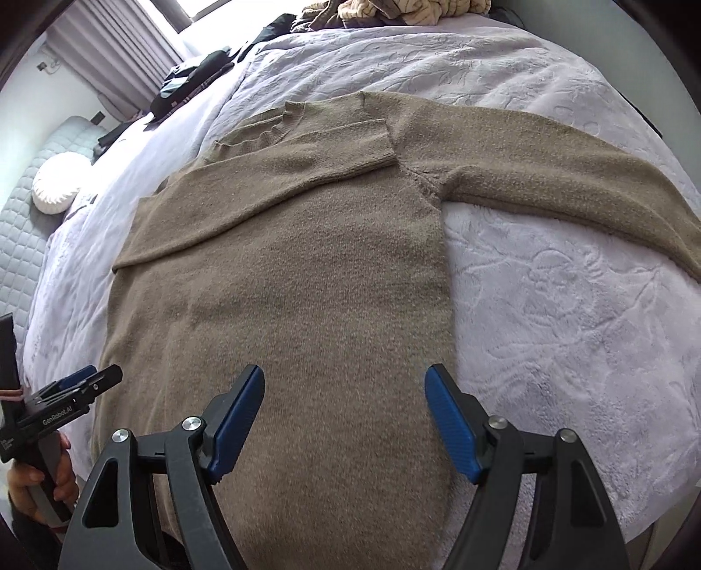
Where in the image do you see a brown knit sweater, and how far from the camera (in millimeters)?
(298,280), 186 millimeters

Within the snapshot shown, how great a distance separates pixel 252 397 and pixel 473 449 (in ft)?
0.263

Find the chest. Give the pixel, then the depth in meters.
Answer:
(314, 248), 0.192 meters

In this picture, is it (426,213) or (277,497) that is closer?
(277,497)

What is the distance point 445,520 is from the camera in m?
0.088

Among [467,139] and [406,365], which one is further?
[467,139]

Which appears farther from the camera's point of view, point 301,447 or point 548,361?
point 301,447

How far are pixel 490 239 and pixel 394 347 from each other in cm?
9.6

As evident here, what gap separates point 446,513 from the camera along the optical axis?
0.294 ft

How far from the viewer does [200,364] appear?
179mm

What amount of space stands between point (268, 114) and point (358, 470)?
0.406 metres

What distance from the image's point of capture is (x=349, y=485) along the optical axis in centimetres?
10.8

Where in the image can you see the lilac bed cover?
(569, 333)

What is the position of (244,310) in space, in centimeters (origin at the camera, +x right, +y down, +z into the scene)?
(-7.4, 0.8, 19.0)

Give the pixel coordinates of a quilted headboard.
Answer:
(26,228)

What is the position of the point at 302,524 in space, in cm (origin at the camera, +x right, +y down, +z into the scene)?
(-2.2, 11.6, 10.1)

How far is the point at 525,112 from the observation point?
0.168m

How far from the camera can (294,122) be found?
11.20 inches

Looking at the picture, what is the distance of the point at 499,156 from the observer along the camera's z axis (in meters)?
0.169

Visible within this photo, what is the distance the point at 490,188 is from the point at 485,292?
7.7 centimetres

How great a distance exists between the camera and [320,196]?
0.693ft
